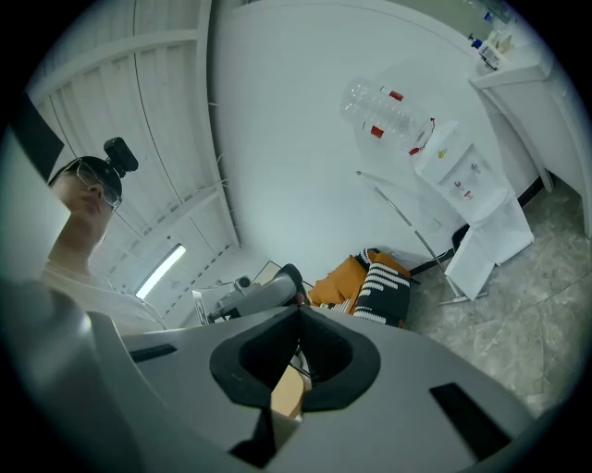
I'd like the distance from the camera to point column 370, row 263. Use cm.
119.2 centimetres

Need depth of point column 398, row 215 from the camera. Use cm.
94.5 centimetres

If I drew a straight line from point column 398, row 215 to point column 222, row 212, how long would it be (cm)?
282.7 centimetres

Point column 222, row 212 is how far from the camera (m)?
2.561 metres

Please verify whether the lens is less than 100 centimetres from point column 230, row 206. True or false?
False

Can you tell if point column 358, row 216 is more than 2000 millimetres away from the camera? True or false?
False

